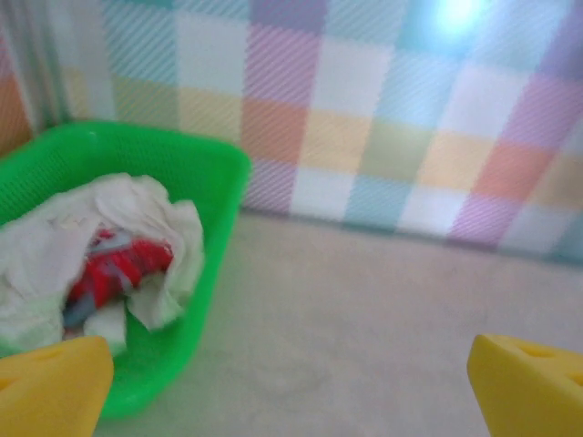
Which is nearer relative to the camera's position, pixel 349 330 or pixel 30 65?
pixel 349 330

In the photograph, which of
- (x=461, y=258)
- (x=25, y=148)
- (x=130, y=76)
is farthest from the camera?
(x=461, y=258)

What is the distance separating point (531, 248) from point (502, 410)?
2.034ft

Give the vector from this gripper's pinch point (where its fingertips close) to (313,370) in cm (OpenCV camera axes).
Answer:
(2.7, 11.6, 26.2)

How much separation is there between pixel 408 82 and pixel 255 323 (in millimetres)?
346

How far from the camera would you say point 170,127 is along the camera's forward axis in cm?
50.2

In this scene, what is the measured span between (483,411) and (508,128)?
1.605 ft

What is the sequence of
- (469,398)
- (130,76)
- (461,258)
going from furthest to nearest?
(461,258)
(130,76)
(469,398)

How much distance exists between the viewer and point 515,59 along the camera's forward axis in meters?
0.423

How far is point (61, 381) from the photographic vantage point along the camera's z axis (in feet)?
0.245

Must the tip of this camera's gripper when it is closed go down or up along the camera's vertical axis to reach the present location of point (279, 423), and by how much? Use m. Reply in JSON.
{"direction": "down", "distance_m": 0.143}

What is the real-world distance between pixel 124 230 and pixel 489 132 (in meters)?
0.476

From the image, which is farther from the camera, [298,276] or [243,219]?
[243,219]

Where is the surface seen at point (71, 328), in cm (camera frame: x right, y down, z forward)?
(-19.3, 9.8, 31.8)

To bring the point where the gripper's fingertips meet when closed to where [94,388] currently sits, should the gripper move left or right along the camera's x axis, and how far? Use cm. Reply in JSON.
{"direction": "left", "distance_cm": 4.8}

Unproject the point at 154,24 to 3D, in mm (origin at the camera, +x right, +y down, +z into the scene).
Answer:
(-158, -235, 425)

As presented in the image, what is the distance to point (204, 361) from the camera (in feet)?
1.133

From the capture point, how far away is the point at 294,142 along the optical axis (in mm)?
504

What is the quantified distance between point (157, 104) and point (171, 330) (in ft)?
0.997

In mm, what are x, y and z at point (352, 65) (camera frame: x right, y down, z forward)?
(81, -191, 439)

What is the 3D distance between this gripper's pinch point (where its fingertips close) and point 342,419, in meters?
0.275

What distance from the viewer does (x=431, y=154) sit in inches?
19.77

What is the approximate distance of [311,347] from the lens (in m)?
0.376

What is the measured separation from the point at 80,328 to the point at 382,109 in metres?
0.424

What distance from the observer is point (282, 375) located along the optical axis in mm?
346

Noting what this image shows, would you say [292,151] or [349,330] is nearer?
[349,330]

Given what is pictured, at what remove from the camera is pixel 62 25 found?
43.2 centimetres
